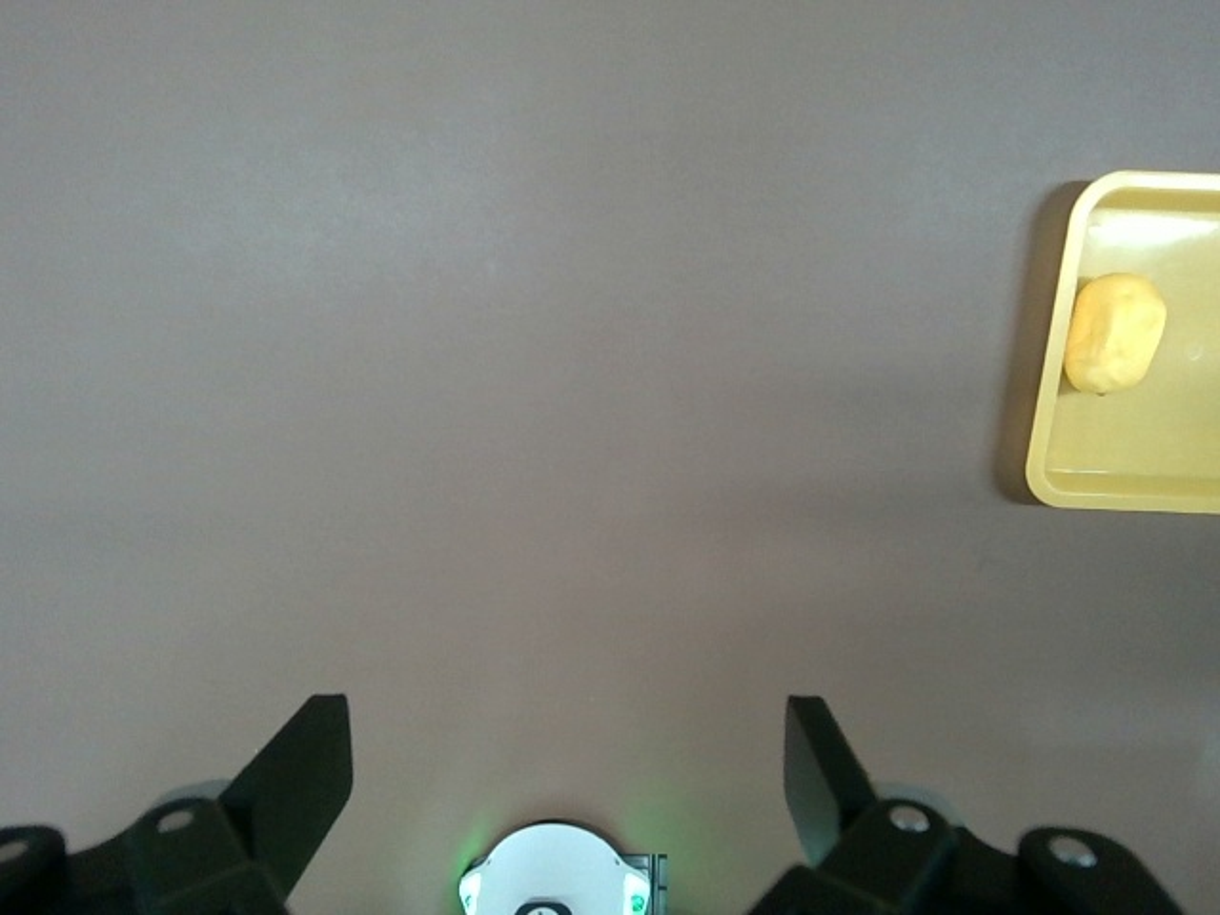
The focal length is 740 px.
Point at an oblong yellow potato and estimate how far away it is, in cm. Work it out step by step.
Pixel: (1116, 328)
Edges: (1101, 393), (1129, 273)
Size in the image = sqrt((1129 - 1101)^2 + (393 - 273)^2) = 123 px
Physical size: about 9.2 cm
Distance = focal length * physical size / size in the image = 740 * 9.2 / 123 = 55.3 cm
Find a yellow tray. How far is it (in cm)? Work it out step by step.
Pixel: (1137, 448)
Edges: (1122, 172), (1122, 508)
Size in the image = 508 - 172 = 336 px
Physical size: about 26.4 cm
Distance = focal length * physical size / size in the image = 740 * 26.4 / 336 = 58.1 cm
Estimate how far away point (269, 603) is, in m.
0.67
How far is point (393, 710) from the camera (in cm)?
68.8
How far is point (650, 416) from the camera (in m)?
0.62
